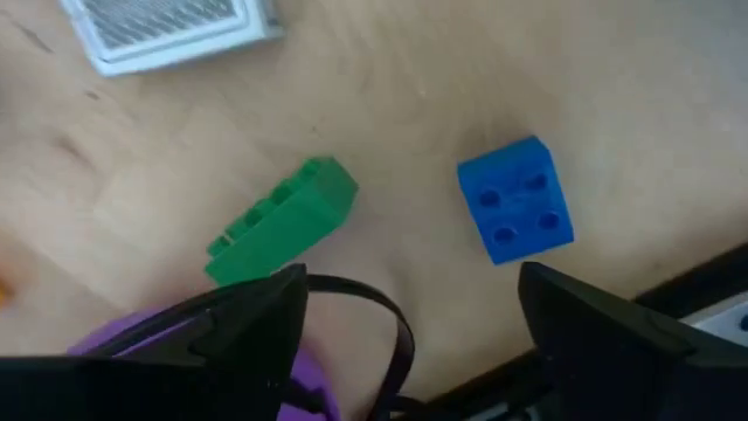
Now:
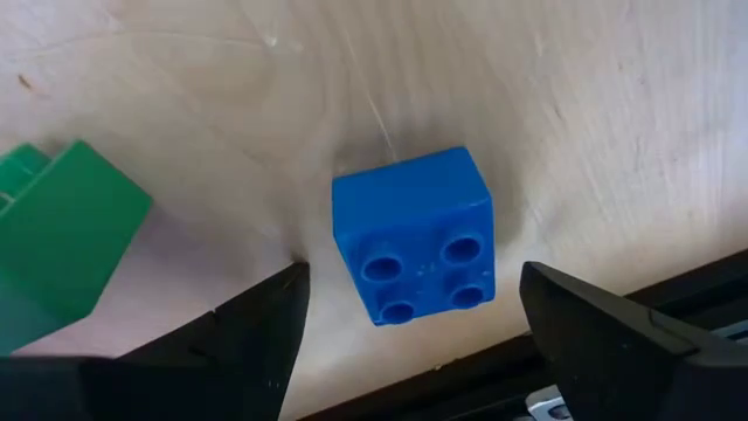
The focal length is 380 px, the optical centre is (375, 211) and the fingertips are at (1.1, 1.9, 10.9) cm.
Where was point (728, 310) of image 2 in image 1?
out of view
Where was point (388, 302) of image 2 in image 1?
[496, 226]
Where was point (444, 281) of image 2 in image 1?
[530, 209]
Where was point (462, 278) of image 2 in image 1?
[541, 206]
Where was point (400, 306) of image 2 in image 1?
[504, 229]
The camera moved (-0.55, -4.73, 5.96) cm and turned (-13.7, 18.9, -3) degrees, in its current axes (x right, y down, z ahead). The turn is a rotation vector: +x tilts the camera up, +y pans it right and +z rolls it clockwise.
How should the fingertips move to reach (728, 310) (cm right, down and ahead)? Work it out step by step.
Match in image 1: out of view, so can't triangulate
Estimated depth: about 12.5 cm
Right of the camera: about 11.8 cm
Down from the camera: about 3.3 cm
Offset = (right, down, depth) - fingertips = (11.8, 3.3, 12.5) - (1.1, 1.9, 10.9) = (10.7, 1.4, 1.6) cm
Between the fingers? no
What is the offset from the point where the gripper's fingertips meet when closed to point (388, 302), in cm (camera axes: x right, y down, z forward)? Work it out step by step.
Match in image 1: (496, 226)
Lens distortion: small
With the camera's turn undone = (496, 226) rotated by (13.7, -18.9, 3) degrees = (369, 138)
Disparity in y = 138 - 302 = -164 px
Pixels from centre = 138 - 211 = -73 px
Depth = (focal length * move down - pixels from centre * move ahead) / disparity = (380 * (-4.73) - (-73) * 5.96) / (-164) = (-1797.4 - (-435.08)) / (-164) = -1362.32 / (-164) = 8.3 cm
Right of the camera = (x - centre x) * depth / focal length = (388 - 375) * 8.3 / 380 = 0.3 cm
Down from the camera = (y - centre y) * depth / focal length = (302 - 211) * 8.3 / 380 = 2.0 cm
Offset = (right, down, depth) - fingertips = (0.3, 2.0, 8.3) - (1.1, 1.9, 10.9) = (-0.8, 0.1, -2.6) cm
Between the fingers? maybe
